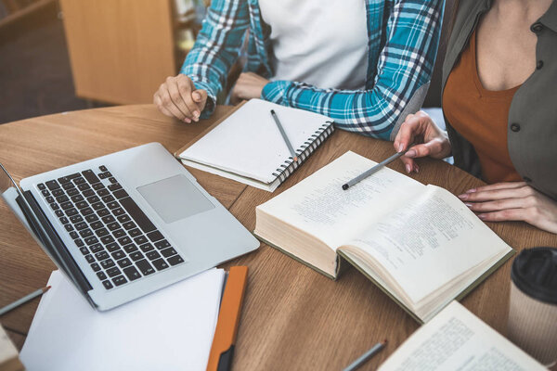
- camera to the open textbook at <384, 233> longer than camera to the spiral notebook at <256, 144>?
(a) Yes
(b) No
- (b) No
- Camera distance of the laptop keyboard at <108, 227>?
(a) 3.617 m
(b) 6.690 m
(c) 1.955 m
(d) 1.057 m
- (d) 1.057 m
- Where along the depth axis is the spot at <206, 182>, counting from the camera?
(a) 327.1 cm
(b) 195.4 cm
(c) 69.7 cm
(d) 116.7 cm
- (d) 116.7 cm
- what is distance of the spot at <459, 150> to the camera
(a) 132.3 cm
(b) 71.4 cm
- (a) 132.3 cm
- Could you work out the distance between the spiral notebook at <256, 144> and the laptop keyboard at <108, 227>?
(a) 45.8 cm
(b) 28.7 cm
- (b) 28.7 cm
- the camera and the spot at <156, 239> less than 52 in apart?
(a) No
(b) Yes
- (b) Yes
